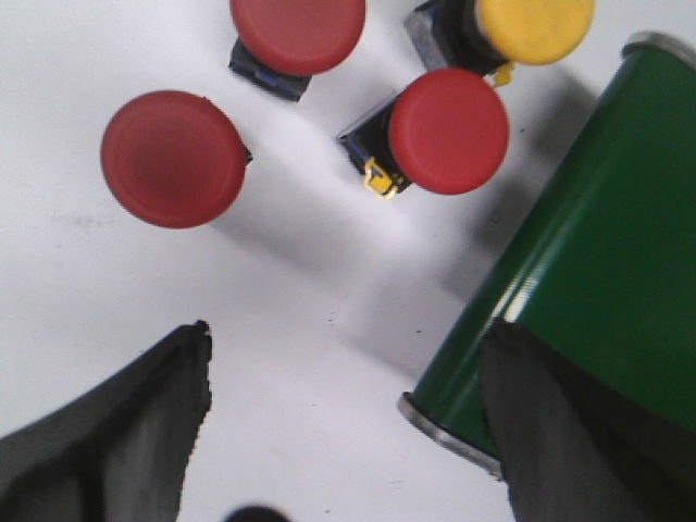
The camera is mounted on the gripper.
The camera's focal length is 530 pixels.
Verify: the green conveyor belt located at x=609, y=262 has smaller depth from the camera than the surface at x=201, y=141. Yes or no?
no
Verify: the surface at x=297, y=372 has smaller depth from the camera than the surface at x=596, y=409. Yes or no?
no
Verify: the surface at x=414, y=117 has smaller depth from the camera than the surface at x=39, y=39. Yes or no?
yes
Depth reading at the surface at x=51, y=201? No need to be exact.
I'd say 214 mm.
